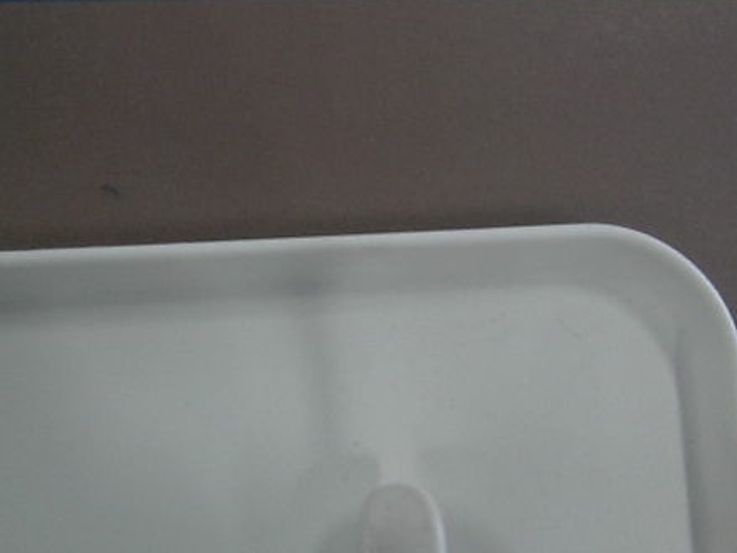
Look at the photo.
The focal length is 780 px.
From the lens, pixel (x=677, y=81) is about 197 mm away.
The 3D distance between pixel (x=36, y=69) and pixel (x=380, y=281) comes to 93 mm.
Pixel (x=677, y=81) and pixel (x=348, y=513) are 131 mm apart.
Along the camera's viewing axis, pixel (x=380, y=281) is 179 mm out.
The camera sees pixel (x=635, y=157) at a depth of 193 mm.
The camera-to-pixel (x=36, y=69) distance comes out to 182 mm.
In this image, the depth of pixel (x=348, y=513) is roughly 171 mm.
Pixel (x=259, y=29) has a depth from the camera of 188 mm.
